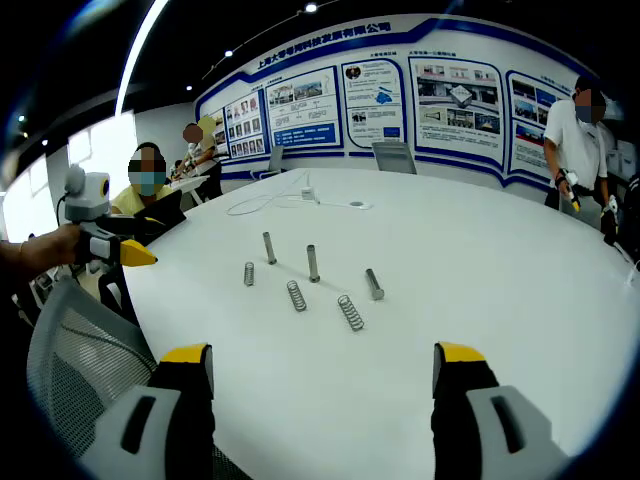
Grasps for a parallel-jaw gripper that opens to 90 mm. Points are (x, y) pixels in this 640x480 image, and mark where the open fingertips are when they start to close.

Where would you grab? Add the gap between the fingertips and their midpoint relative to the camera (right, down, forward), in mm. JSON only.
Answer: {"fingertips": [[361, 286], [382, 282]], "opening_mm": 32, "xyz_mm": [68, 53, 290]}

